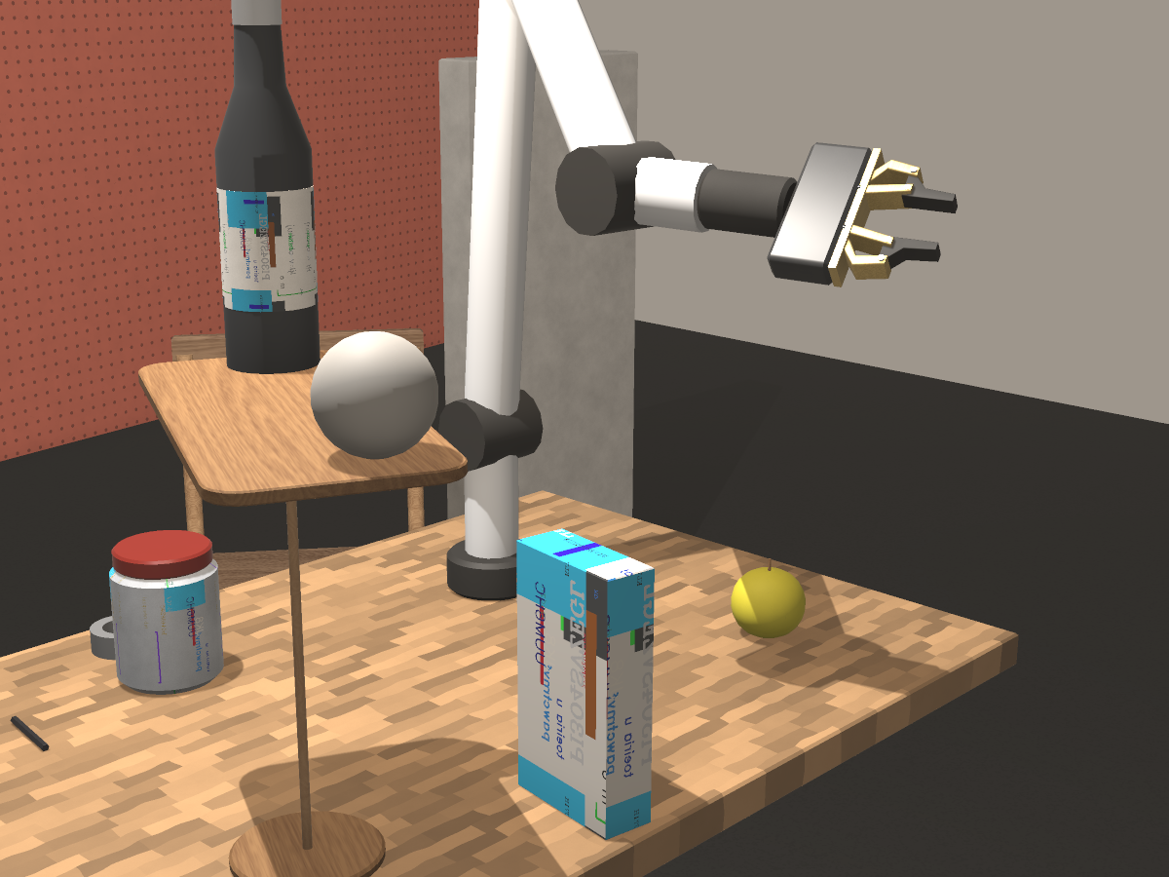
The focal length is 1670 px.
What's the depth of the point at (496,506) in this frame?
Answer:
It's about 1.47 m away.
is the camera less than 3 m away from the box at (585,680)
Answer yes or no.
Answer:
Yes.
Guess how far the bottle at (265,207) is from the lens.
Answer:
Roughly 1.03 m.
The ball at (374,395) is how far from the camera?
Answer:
It's roughly 0.84 m from the lens.
